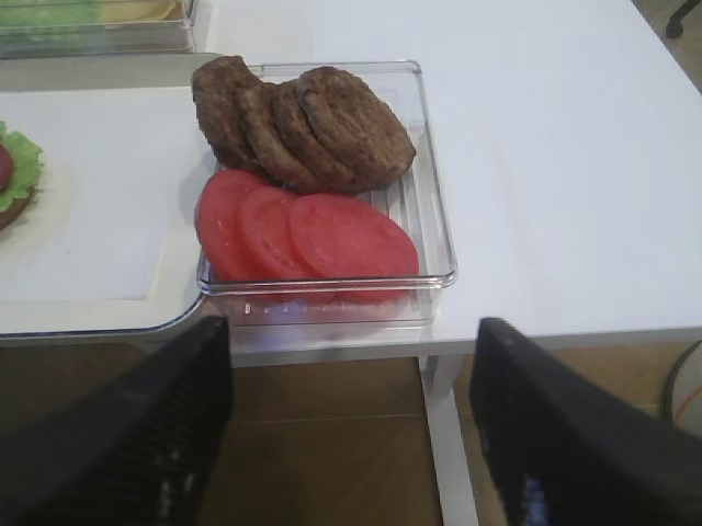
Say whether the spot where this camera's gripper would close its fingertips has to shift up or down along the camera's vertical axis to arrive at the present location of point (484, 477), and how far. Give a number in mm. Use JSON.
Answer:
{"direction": "down", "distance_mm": 424}

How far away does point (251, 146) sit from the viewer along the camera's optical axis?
12.73 inches

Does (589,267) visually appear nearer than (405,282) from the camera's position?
No

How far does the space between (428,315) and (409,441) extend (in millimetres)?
897

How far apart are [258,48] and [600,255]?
0.335m

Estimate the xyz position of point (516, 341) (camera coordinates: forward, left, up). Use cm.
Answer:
(10.4, -3.1, -1.8)

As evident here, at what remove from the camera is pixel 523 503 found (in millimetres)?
91

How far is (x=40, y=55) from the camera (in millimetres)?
438

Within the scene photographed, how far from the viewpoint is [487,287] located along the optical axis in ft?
1.071

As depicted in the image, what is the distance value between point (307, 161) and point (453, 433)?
91.6cm

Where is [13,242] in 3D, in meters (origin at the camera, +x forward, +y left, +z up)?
(0.345, 0.218, 0.003)

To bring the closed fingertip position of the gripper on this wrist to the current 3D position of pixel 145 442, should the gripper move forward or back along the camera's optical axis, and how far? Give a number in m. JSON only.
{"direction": "back", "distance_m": 0.046}

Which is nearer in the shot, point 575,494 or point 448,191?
point 575,494

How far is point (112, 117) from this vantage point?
1.387 feet

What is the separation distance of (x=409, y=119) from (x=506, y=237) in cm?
12.2

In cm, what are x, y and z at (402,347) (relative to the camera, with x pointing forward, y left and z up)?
(30.5, -2.7, -5.8)

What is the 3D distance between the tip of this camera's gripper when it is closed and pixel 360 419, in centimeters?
108.8

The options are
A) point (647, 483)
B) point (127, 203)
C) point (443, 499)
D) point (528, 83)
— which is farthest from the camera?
point (443, 499)

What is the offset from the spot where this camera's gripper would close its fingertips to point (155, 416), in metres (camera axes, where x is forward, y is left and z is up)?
(-0.042, 0.029, 0.000)

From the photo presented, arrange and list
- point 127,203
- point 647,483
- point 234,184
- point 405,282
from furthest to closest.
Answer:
point 127,203 → point 234,184 → point 405,282 → point 647,483

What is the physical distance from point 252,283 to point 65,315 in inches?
4.87

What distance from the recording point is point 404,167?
351 mm

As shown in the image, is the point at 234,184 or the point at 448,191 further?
the point at 448,191

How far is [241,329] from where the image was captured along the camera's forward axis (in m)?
0.308

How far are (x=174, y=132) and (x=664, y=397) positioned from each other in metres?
1.083

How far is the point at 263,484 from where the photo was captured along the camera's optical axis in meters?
1.075

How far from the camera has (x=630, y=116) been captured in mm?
425
